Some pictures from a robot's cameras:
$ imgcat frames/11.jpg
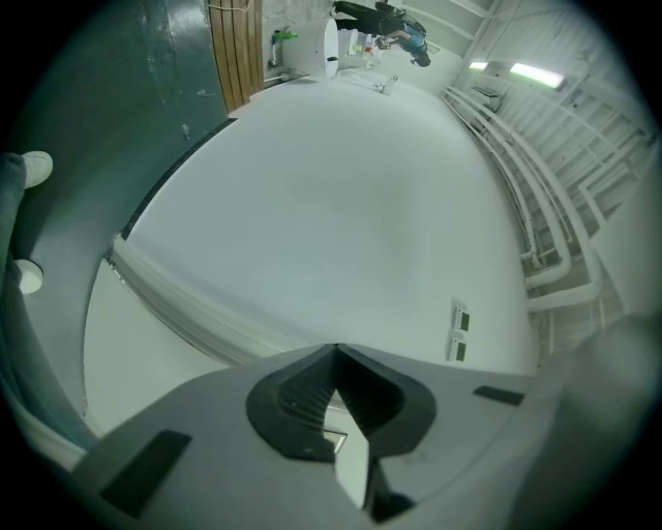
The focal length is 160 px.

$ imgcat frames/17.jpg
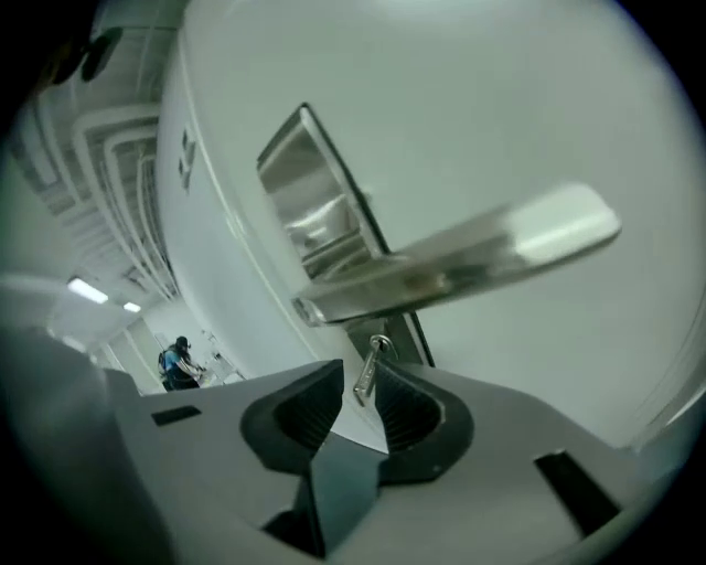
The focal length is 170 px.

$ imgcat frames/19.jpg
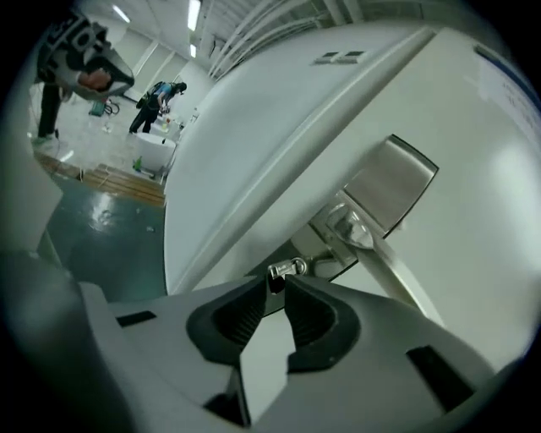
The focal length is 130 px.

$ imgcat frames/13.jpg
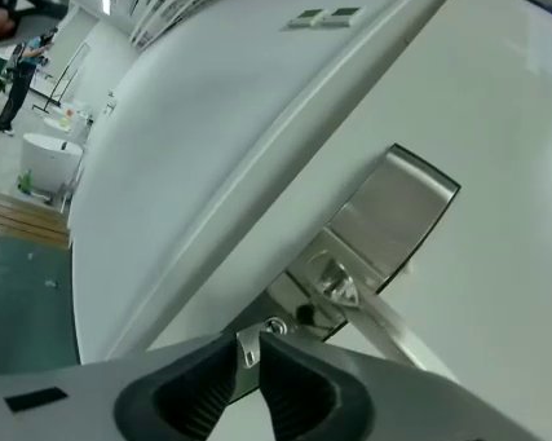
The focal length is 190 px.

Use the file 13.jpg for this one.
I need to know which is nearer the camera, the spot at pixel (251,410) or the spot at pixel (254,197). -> The spot at pixel (251,410)
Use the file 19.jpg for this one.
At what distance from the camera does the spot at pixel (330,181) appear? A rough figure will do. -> Roughly 0.16 metres
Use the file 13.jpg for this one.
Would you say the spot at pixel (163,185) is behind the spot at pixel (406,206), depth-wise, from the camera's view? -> Yes
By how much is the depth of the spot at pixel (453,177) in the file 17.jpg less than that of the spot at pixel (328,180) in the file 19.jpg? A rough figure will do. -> 0.07 metres
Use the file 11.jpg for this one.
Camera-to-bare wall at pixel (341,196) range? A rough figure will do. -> Roughly 0.59 metres
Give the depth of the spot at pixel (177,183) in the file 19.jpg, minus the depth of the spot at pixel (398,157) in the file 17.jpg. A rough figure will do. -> 0.92 metres
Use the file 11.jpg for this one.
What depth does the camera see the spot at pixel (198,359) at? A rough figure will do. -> Roughly 0.30 metres
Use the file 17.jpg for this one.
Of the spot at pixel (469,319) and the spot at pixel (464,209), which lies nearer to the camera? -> The spot at pixel (464,209)
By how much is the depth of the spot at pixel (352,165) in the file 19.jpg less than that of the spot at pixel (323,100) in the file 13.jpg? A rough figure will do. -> 0.13 metres
